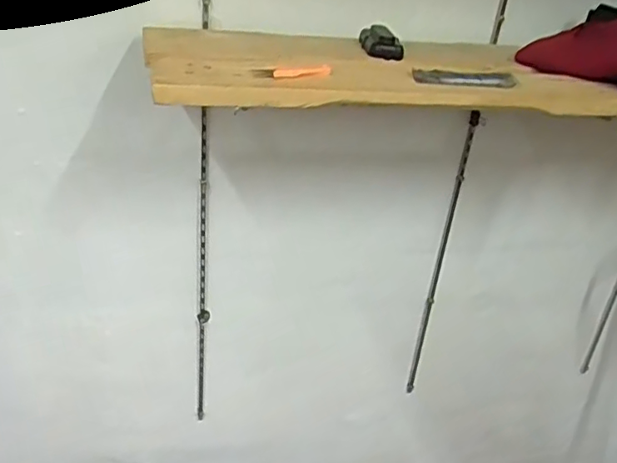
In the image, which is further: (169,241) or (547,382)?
(547,382)

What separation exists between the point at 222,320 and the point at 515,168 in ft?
2.21

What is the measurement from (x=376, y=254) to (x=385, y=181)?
18.6cm

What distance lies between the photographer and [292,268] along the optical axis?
1.25m

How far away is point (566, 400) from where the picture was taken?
1561mm

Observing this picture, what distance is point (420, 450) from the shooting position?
1.57m

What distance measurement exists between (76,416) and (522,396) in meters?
1.07

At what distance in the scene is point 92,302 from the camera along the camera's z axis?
1.11 metres

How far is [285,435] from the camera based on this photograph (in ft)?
4.79

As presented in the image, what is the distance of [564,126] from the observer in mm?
1120

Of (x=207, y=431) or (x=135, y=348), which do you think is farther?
(x=207, y=431)

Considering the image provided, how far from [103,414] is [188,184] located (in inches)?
22.25

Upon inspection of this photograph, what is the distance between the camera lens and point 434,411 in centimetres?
149.6

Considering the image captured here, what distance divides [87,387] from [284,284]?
1.480 feet

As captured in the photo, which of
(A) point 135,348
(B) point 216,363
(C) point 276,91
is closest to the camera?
(C) point 276,91

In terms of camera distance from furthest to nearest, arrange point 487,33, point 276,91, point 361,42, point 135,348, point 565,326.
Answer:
point 565,326, point 135,348, point 487,33, point 361,42, point 276,91

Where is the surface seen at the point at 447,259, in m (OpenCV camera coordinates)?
(0.298, 0.060, 1.275)

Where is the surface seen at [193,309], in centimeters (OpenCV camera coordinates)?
(-22.5, 15.3, 116.7)

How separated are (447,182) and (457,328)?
37.6 cm

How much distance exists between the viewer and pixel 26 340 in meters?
1.12

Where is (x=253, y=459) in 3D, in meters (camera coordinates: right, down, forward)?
(-0.135, 0.561, 1.467)

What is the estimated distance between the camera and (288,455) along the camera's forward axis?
1.50m

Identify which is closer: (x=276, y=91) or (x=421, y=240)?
(x=276, y=91)
